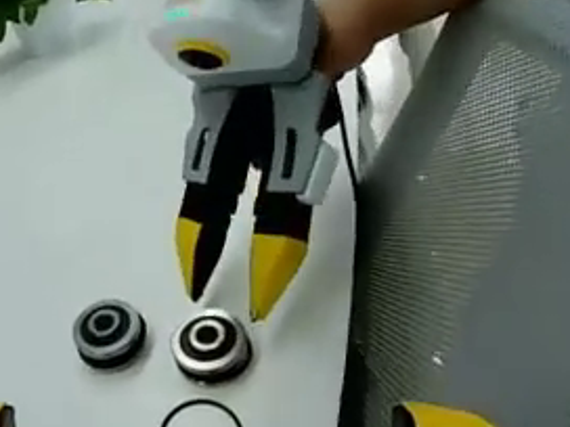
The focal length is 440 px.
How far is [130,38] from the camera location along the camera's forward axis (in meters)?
0.765

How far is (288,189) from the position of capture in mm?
229

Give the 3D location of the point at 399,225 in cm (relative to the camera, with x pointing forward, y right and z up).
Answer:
(30.8, 8.1, -0.8)

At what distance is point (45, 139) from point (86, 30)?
0.569 m

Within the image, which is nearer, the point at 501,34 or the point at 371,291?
the point at 501,34

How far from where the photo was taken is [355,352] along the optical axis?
277mm

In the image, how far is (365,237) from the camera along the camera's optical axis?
34.8cm

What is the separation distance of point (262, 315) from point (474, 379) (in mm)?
116

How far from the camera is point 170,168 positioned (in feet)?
1.301

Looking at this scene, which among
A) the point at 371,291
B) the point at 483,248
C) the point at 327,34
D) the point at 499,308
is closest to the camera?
the point at 499,308

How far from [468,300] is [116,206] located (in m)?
0.282

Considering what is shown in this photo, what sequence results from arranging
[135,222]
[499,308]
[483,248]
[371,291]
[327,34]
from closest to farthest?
[499,308], [483,248], [327,34], [371,291], [135,222]

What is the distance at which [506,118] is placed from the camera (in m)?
0.231

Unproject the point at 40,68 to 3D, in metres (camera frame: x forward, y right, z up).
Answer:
(0.697, -0.444, 0.273)

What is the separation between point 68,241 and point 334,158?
22.2 cm

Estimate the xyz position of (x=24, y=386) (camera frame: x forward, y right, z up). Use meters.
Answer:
(0.220, -0.154, -0.107)

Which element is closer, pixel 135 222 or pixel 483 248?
pixel 483 248

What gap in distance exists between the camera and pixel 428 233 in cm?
26.9

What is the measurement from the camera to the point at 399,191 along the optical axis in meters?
0.324

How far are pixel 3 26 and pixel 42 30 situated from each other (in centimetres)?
8.5

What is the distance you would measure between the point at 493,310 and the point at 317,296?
0.379 ft

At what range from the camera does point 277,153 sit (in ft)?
0.763
